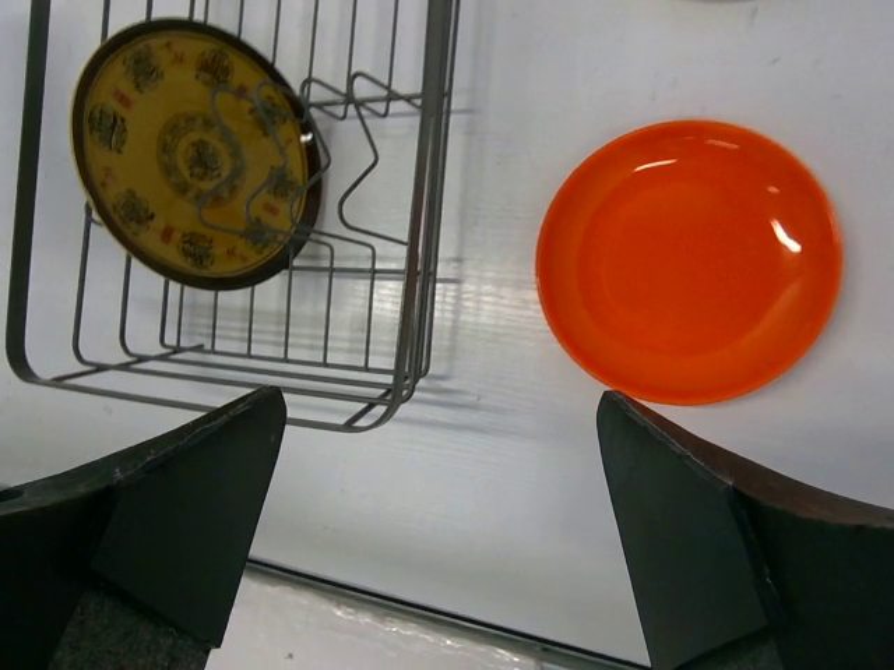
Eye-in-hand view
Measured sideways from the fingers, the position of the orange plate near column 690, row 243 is 0.130 m right.
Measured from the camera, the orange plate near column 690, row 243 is 0.296 m away.
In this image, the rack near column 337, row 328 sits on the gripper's left.
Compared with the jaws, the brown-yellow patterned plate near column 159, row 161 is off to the left.
